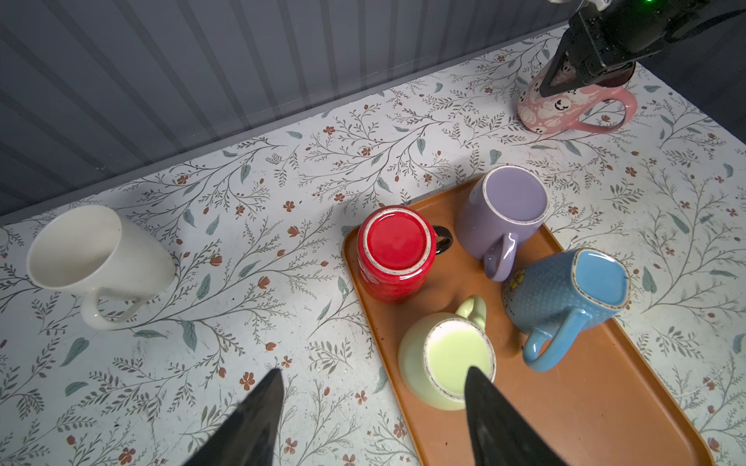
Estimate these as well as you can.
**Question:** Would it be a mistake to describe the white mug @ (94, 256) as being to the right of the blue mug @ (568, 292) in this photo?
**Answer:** Yes.

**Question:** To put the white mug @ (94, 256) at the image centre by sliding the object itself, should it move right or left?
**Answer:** Right.

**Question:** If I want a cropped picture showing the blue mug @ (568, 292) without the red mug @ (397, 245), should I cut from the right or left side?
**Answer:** Left.

